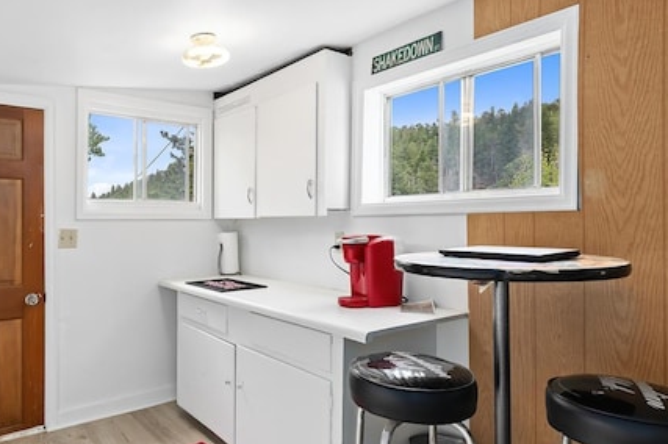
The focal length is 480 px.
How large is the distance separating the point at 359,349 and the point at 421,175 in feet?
3.10

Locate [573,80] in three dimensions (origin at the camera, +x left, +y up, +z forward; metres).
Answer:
(-0.81, 0.49, 1.79)

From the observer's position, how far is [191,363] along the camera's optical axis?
8.98 ft

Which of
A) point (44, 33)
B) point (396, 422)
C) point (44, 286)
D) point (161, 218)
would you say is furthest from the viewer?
point (161, 218)

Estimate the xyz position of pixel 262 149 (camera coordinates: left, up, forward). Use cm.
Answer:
(44, 43, 281)

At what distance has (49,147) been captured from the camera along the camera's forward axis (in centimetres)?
264

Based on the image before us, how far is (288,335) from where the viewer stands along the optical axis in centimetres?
206

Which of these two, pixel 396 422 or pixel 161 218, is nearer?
pixel 396 422

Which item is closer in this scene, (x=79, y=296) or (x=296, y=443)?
(x=296, y=443)

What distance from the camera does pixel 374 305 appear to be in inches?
84.6

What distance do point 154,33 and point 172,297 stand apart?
1798 millimetres

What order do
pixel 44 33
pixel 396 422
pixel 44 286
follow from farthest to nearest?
1. pixel 44 286
2. pixel 44 33
3. pixel 396 422

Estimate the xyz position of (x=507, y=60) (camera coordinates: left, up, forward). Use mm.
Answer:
(-694, 662, 2071)

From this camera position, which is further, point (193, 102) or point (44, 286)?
point (193, 102)

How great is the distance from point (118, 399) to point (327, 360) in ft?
5.94

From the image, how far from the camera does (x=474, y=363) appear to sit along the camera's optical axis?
2.06 m

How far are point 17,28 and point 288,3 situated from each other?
113 cm

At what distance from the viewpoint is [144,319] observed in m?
3.04

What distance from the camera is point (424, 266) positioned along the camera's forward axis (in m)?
1.30

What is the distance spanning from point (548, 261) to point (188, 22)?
1.64m

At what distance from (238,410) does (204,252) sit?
4.29ft

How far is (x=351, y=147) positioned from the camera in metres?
2.53

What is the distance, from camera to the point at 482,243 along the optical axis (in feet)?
6.69
